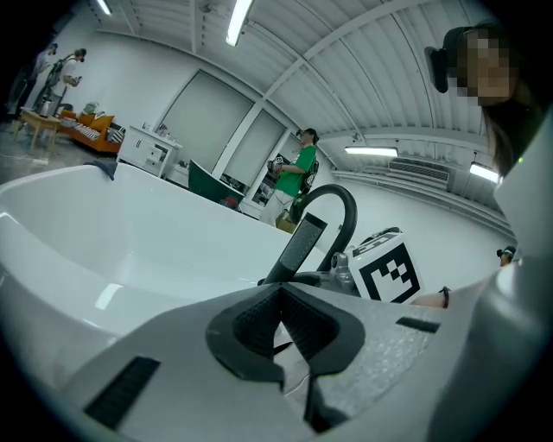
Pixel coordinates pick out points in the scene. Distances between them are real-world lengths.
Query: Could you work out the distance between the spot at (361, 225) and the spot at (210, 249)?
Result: ~3.59 m.
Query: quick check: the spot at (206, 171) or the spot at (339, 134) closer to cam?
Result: The spot at (206, 171).
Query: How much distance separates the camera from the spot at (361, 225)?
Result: ~3.15 m.
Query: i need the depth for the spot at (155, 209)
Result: ~0.53 m.
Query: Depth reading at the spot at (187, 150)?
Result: ~2.37 m.
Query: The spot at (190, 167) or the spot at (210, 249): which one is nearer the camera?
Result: The spot at (210, 249).
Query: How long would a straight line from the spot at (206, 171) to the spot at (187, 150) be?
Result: ~1.13 m.
